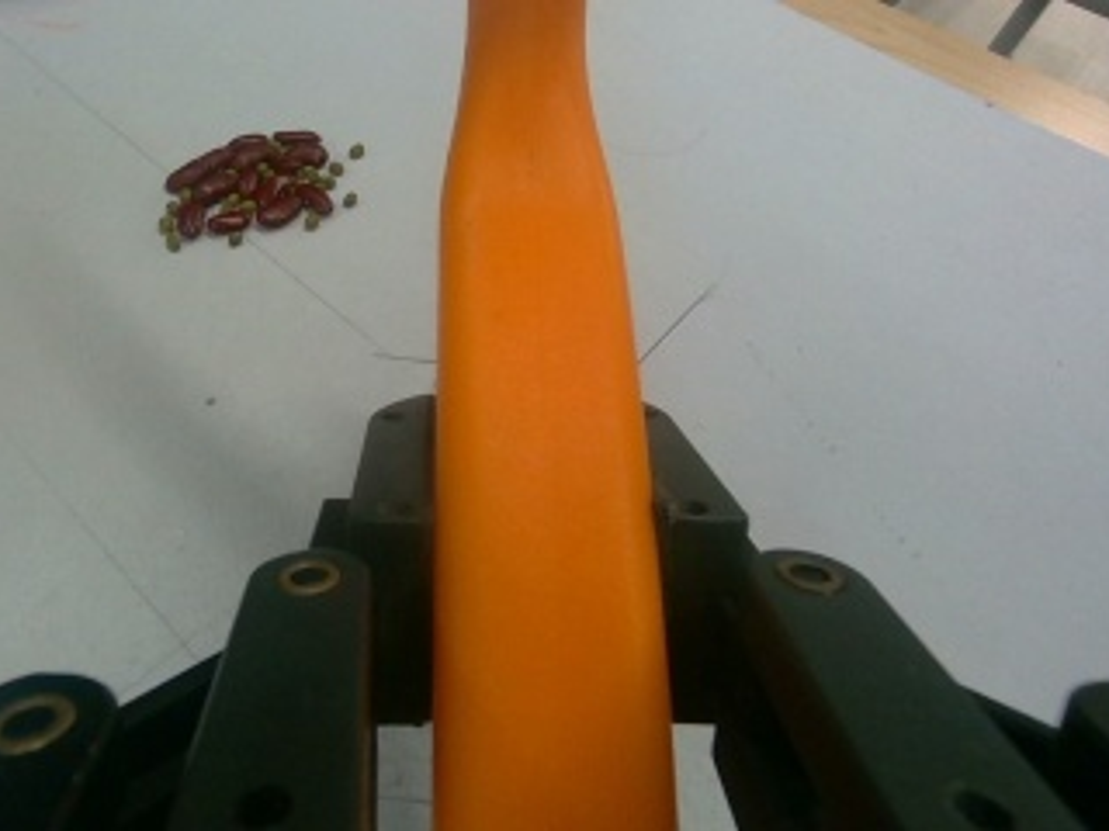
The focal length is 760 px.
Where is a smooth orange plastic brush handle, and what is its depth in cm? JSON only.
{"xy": [552, 718], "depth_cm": 6.9}
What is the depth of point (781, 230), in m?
0.273
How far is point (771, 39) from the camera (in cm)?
35.2
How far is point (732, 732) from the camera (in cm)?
7.4
